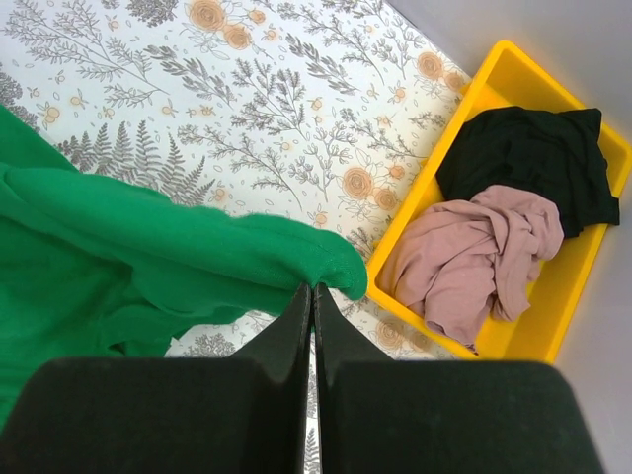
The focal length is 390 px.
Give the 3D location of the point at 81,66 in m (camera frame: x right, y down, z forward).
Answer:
(-0.245, -0.182, 0.400)

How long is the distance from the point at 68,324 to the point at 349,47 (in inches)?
17.38

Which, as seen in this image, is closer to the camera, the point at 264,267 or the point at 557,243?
the point at 264,267

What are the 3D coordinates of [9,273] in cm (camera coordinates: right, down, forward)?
(-27.3, 2.8, 34.1)

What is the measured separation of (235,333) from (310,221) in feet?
0.487

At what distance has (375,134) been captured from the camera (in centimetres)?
48.5

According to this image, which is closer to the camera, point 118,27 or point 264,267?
point 264,267

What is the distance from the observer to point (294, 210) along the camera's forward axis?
1.457 feet

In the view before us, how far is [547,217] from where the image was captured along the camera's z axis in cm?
45.8

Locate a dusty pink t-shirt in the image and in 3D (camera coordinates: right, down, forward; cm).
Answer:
(479,262), at (18.2, 2.3, 43.2)

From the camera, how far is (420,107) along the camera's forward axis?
0.509 m

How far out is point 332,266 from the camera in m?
0.154

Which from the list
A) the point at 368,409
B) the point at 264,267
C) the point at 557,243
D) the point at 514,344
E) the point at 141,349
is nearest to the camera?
the point at 368,409

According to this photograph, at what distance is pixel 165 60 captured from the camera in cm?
42.5

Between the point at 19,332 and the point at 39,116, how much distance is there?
0.695 feet

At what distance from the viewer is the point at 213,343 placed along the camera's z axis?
0.403 m

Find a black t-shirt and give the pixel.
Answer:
(533,158)

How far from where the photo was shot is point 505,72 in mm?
506

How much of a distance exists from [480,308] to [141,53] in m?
0.471
